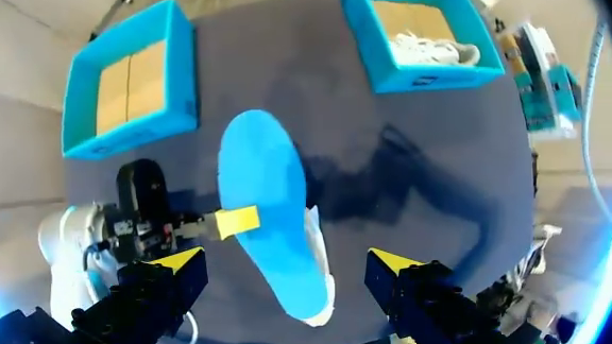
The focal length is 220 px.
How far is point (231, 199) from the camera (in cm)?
21.9
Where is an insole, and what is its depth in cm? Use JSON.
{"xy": [259, 186], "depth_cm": 22.2}
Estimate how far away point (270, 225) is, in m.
0.219
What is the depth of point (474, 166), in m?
0.454
